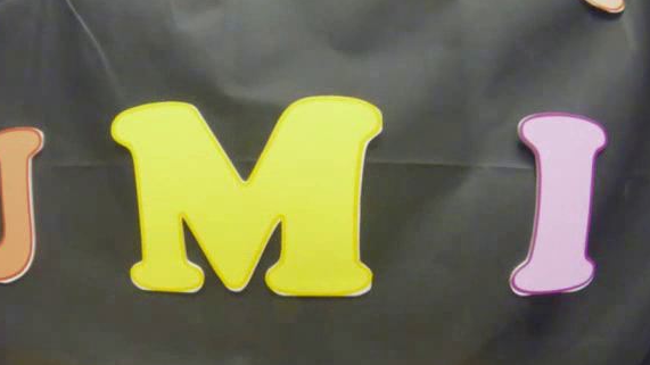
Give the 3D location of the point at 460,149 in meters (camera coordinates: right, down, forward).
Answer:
(0.183, -0.055, 0.465)

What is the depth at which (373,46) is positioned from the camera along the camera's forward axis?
0.45 m

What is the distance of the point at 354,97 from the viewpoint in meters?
0.45

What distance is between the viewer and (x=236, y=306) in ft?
1.51

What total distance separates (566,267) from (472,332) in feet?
0.62

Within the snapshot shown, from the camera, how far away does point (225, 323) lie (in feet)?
1.52

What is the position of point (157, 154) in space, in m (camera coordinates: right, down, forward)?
(-0.214, -0.048, 0.437)

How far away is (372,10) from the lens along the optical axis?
447mm

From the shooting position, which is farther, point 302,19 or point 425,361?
point 425,361

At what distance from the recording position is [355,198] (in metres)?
0.46

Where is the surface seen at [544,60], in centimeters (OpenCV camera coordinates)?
(34.2, -22.3, 45.0)

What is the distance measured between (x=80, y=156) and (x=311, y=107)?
1.070 feet

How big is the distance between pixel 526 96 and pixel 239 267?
0.49 meters

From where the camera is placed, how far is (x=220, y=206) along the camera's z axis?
1.468 feet

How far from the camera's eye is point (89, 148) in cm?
42.7

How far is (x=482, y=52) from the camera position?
0.46 meters

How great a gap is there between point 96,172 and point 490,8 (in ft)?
2.08

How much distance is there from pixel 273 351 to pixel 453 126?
1.438 ft

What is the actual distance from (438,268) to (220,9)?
499mm
